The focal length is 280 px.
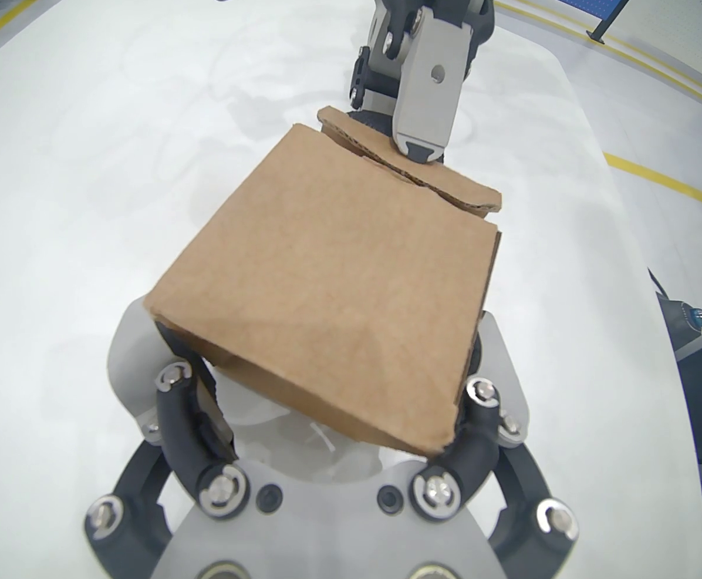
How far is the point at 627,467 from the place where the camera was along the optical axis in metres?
0.16

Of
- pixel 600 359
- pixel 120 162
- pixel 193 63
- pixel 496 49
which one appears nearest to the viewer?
pixel 120 162

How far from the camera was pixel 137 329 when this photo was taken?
77 millimetres

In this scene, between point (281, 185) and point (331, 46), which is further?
point (331, 46)

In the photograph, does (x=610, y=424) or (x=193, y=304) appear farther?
(x=610, y=424)

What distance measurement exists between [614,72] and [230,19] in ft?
9.74

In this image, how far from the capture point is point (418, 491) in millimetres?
56

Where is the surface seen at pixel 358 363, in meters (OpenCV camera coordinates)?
(0.002, 0.018, 0.069)

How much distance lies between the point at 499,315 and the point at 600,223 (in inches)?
6.67

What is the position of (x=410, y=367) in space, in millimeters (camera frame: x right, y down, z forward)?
(15, 20, 72)

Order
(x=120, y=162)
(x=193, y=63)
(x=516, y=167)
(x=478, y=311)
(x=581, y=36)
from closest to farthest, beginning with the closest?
1. (x=478, y=311)
2. (x=120, y=162)
3. (x=193, y=63)
4. (x=516, y=167)
5. (x=581, y=36)

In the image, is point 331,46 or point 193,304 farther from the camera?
point 331,46

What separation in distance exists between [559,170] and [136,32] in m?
0.41

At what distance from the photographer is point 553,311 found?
0.654 feet

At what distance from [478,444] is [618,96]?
2776 millimetres

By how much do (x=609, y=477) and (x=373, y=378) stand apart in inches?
7.64

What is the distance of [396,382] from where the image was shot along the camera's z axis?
6.9 centimetres

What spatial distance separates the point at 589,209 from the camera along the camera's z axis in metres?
0.26

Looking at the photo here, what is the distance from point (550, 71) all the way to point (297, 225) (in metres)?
0.51

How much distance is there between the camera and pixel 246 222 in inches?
3.08

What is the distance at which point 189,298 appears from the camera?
2.55 inches

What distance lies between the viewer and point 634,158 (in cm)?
149.3

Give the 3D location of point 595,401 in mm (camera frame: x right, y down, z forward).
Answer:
(156, 71, 176)
